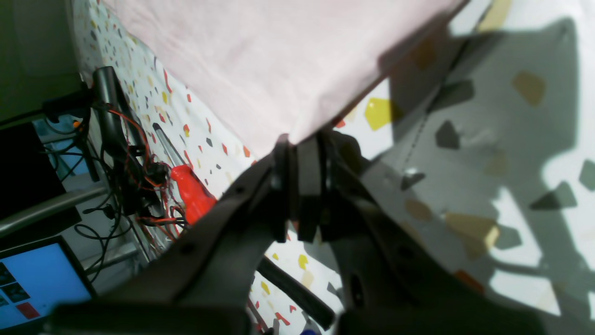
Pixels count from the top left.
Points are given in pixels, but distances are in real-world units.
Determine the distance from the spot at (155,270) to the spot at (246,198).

Approx. 3.1 cm.

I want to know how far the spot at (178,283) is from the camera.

Approx. 5.4 cm.

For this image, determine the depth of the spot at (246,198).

Approx. 8.0 cm.

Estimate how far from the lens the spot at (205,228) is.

Approx. 6.8 cm.

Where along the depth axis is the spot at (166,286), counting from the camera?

Approx. 5.3 cm.

